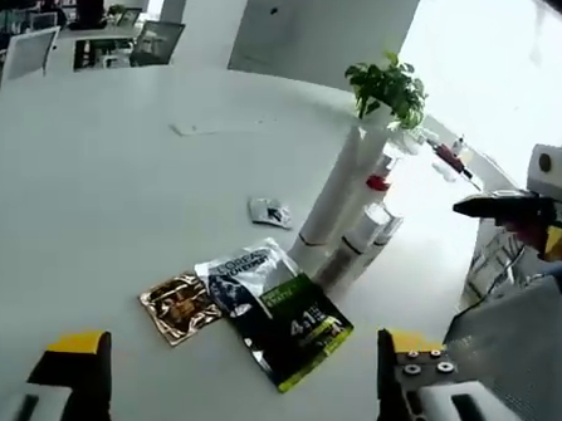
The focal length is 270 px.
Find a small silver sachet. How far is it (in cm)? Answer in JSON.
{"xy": [269, 210], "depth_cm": 38.5}
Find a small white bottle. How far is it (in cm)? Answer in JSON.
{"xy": [348, 258], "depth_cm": 25.3}
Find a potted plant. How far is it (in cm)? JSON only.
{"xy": [385, 87], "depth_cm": 86.2}
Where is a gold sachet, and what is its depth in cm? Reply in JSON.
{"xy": [177, 306], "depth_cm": 24.1}
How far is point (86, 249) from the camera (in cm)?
25.6
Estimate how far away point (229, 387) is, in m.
0.195
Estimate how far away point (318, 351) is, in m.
0.238
